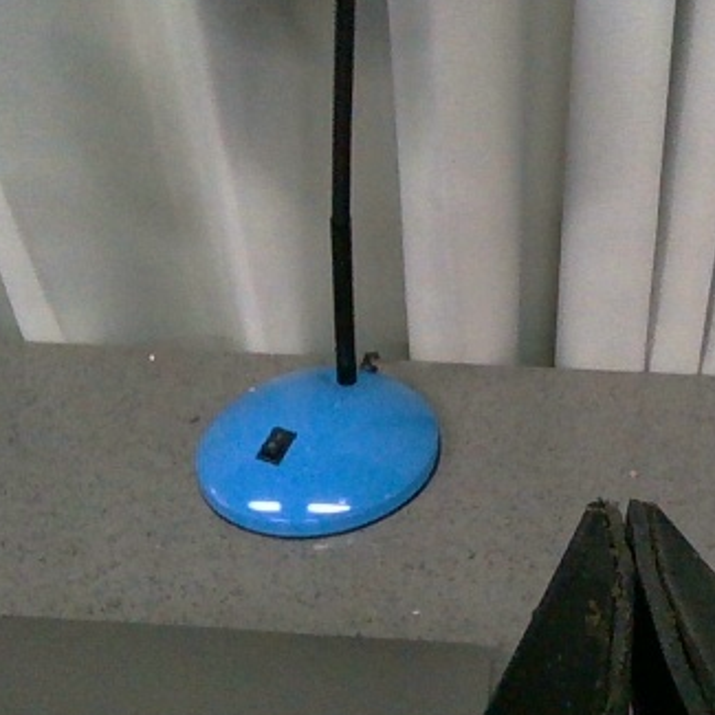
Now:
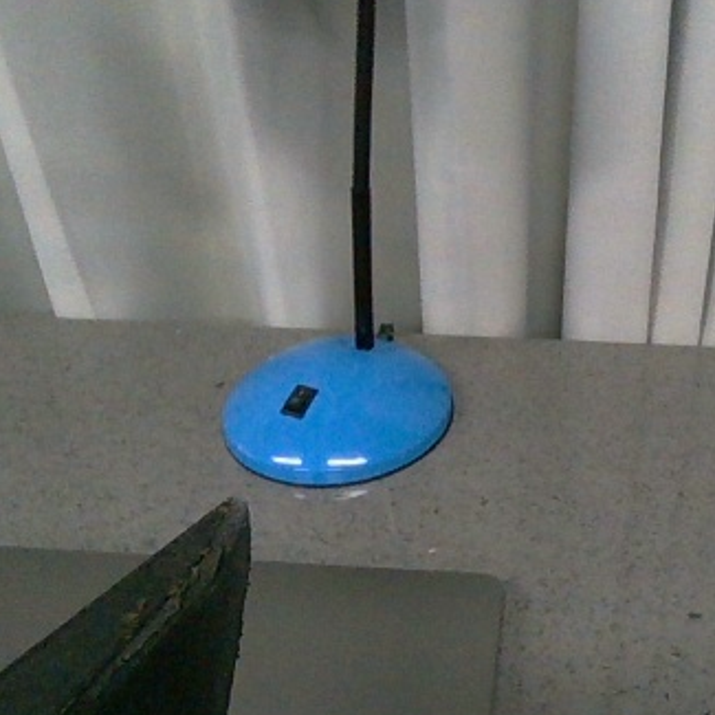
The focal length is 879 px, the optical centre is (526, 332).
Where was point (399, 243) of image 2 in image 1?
[383, 265]
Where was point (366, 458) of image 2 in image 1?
[348, 505]
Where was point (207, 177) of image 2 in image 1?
[181, 193]
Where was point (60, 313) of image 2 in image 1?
[28, 336]
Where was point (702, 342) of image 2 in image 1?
[703, 370]
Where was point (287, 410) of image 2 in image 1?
[263, 455]
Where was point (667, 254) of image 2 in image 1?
[667, 280]
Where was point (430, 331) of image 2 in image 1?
[416, 356]
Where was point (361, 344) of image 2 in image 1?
[343, 379]
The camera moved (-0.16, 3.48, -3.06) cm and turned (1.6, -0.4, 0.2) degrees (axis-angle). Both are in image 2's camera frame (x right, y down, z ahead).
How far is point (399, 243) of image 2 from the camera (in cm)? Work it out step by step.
In image 1: (383, 265)
Lens distortion: small
With the camera's turn undone = (383, 265) rotated by (-1.6, 0.4, -0.2) degrees = (389, 290)
Parallax in y = 290 − 243 = 47 px
Pixels from centre = 290 − 332 = -42 px
Depth = (focal length × move down − pixels from centre × move ahead) ÷ parallax = (879 × 3.48 − (-42) × (-3.06)) ÷ 47 = (3058.92 − 128.52) ÷ 47 = 2930.4 ÷ 47 = 62.3 cm
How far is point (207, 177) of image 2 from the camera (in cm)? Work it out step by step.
In image 1: (181, 193)
Lens distortion: small
With the camera's turn undone = (181, 193) rotated by (-1.6, 0.4, -0.2) degrees = (189, 220)
Parallax in y = 220 − 177 = 43 px
Pixels from centre = 220 − 332 = -112 px
Depth = (focal length × move down − pixels from centre × move ahead) ÷ parallax = (879 × 3.48 − (-112) × (-3.06)) ÷ 43 = (3058.92 − 342.72) ÷ 43 = 2716.2 ÷ 43 = 63.2 cm
